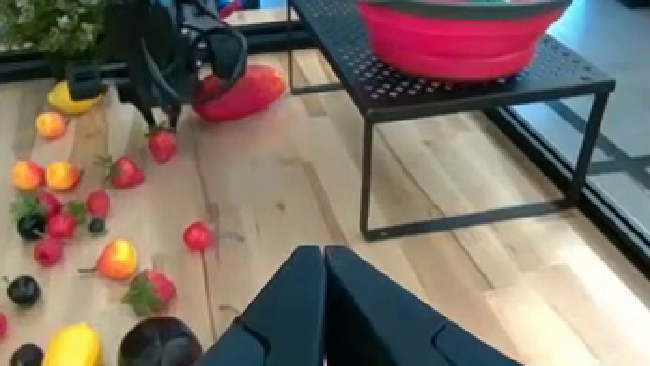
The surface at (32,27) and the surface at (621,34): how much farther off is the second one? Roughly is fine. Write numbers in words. Two thousand four hundred thirty-three millimetres.
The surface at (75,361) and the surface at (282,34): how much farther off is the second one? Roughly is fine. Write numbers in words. Five hundred sixteen millimetres.
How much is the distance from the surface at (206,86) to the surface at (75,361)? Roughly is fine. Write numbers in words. Three hundred thirty-seven millimetres.
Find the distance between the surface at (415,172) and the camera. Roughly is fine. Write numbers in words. Six hundred forty-four millimetres.
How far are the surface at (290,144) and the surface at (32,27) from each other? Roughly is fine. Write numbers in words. Three hundred seventeen millimetres.
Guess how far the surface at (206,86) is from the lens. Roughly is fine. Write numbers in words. Six hundred forty-eight millimetres.
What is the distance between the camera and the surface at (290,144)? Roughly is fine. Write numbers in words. Six hundred eighty-seven millimetres.
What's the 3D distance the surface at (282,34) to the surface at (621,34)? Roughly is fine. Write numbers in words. Two thousand six hundred eighty-four millimetres.
